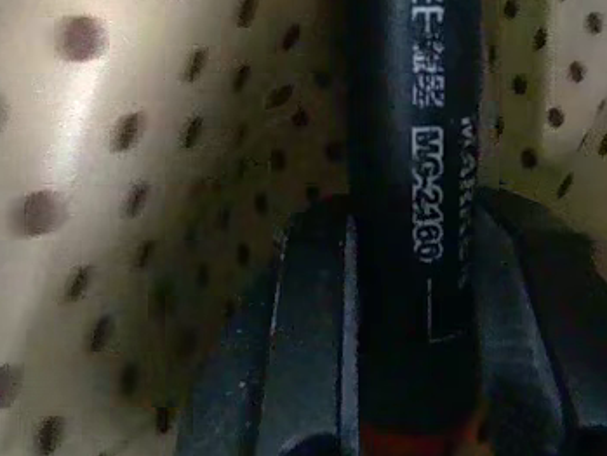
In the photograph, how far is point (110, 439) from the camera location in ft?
0.283

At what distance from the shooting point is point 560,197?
0.105 meters

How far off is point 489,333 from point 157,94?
4.6 cm

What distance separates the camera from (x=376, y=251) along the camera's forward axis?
88mm

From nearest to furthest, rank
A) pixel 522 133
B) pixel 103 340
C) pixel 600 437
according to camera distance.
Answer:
pixel 600 437, pixel 103 340, pixel 522 133

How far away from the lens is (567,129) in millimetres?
111

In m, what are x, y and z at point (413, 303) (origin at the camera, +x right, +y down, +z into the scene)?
(0.014, 0.010, 0.089)

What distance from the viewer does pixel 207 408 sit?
0.216 feet

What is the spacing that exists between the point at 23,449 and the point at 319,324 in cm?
3.4

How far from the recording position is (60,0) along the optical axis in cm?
6.2

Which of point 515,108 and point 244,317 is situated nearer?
point 244,317

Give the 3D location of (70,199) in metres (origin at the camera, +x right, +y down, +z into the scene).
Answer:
(-0.023, -0.003, 0.070)

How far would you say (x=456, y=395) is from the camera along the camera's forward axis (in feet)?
0.311

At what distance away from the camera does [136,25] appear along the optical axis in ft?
0.224

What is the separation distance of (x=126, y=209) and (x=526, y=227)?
46mm

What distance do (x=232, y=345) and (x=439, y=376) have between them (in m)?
0.035

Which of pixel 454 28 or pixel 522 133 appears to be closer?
pixel 454 28

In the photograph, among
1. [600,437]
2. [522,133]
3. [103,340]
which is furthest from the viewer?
[522,133]

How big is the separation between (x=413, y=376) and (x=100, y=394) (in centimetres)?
3.9

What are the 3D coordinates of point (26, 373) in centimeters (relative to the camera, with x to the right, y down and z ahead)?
(-2.8, 1.5, 7.5)

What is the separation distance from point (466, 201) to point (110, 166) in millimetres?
43

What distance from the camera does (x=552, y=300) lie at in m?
0.070

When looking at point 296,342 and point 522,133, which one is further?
point 522,133
